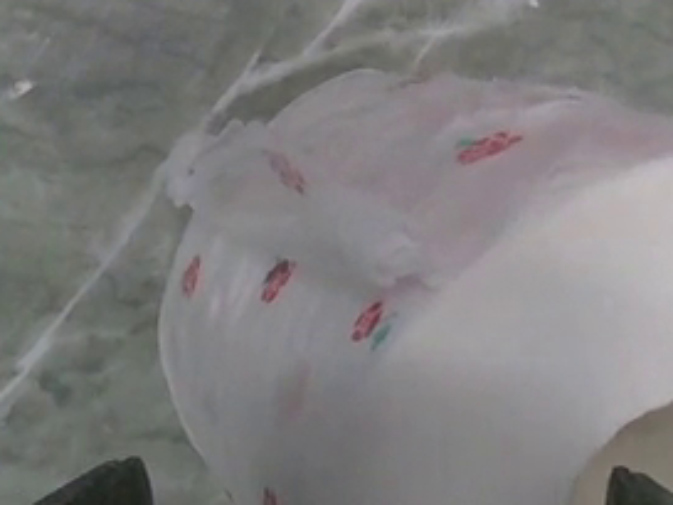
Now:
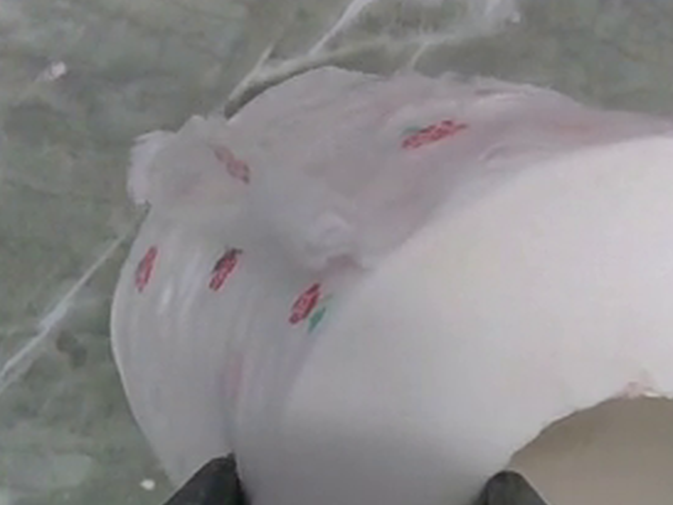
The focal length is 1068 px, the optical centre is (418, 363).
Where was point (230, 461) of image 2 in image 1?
moved
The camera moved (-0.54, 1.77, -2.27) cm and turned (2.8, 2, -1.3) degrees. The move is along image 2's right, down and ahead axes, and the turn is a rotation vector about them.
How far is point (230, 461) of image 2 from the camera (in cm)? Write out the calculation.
Match in image 1: it moved, so can't triangulate
Depth by eye ≈ 14.1 cm
